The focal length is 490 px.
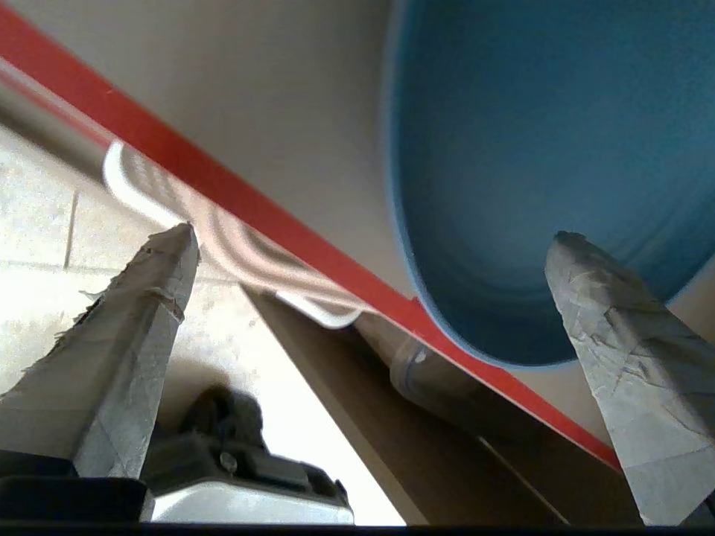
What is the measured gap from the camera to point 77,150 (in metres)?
0.523

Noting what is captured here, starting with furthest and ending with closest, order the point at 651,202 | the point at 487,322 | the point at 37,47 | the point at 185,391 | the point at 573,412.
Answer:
the point at 185,391
the point at 573,412
the point at 651,202
the point at 487,322
the point at 37,47

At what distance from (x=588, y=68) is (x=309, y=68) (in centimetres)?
10.9

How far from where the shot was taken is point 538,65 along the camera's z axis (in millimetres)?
160

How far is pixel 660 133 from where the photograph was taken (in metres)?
0.204

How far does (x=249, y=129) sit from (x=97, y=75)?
0.035 metres

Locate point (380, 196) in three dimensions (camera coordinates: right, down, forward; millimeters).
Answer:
(7, -21, 146)

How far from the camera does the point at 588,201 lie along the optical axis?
20.2cm

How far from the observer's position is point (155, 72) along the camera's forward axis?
0.103 metres

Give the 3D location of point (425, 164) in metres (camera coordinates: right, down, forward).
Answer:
(0.021, -0.032, 0.152)

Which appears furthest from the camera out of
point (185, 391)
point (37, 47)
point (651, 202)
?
point (185, 391)

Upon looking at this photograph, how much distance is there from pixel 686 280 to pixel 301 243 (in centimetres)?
17.4

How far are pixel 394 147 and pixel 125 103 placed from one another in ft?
0.207

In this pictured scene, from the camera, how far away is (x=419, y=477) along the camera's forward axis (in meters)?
0.381

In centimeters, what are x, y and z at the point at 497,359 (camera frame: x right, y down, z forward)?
(4.8, 3.1, 16.7)

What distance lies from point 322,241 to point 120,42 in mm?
72

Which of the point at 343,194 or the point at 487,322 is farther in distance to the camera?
the point at 487,322

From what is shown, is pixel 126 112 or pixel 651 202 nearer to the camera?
pixel 126 112

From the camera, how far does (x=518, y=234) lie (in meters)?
0.191

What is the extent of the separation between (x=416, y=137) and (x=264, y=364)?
0.688 metres

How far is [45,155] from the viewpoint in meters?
0.512

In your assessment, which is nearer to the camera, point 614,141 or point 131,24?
point 131,24

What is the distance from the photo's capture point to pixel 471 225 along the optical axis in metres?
0.176
